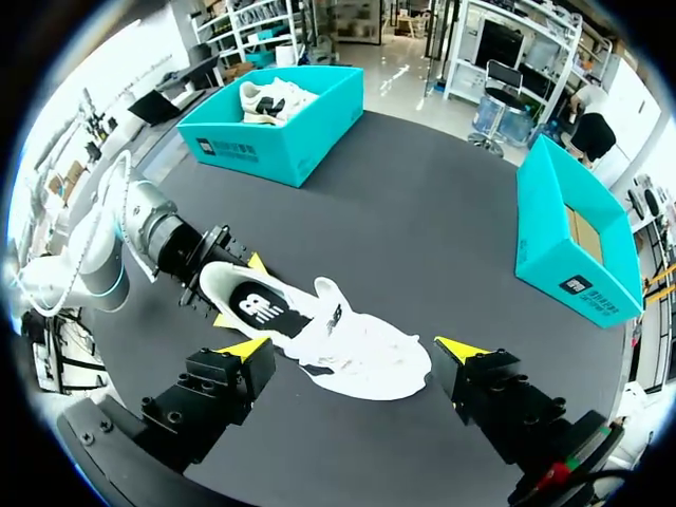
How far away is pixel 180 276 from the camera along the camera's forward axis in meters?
0.24

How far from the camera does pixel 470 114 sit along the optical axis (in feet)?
6.12

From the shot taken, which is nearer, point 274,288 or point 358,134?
point 274,288

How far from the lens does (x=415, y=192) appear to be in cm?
38.6

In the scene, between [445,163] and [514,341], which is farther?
[445,163]

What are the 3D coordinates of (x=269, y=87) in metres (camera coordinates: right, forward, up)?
(-0.215, 0.406, 0.439)

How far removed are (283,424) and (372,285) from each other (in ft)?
0.81

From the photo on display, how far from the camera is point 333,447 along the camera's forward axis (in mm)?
228

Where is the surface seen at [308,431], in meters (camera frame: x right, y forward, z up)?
(-0.064, 0.238, -0.240)

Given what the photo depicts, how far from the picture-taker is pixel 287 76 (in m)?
0.43

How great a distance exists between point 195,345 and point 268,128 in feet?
1.21

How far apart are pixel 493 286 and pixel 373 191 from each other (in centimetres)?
26.8

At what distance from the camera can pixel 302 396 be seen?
260mm

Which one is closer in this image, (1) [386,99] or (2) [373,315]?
(2) [373,315]

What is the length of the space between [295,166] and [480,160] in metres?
0.42

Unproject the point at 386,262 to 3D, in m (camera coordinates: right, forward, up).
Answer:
(0.047, 0.334, -0.004)

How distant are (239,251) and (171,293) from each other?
0.711ft

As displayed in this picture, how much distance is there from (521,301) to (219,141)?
2.121ft

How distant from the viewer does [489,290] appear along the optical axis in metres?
0.31

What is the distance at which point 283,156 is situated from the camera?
327 millimetres

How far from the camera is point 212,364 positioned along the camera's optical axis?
6.4 centimetres

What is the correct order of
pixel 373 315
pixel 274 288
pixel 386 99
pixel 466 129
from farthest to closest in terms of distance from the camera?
pixel 386 99 → pixel 466 129 → pixel 373 315 → pixel 274 288

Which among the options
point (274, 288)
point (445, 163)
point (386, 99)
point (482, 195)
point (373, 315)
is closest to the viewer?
point (274, 288)
